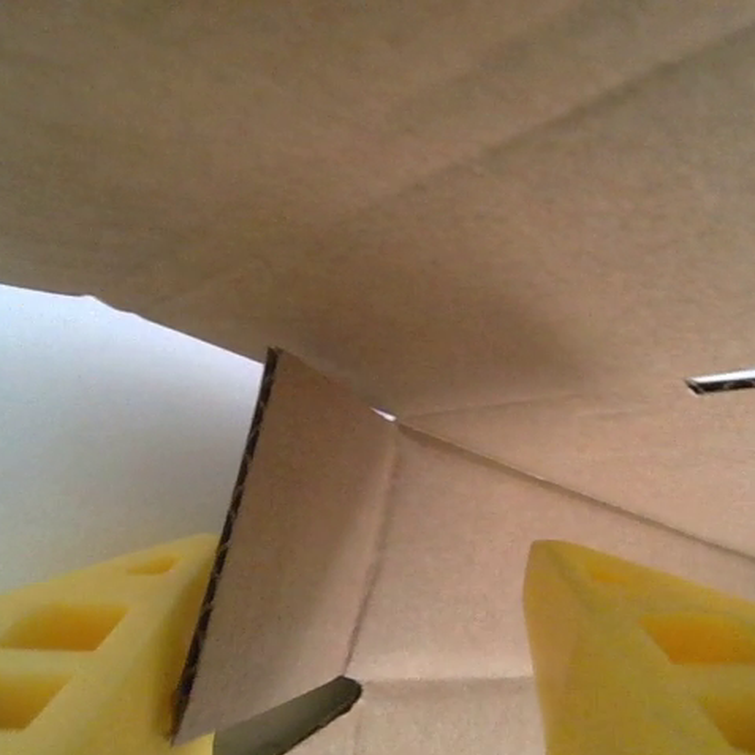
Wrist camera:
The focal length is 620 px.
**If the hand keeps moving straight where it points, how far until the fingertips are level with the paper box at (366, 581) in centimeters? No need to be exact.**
1 cm

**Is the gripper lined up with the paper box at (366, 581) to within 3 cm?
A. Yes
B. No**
A

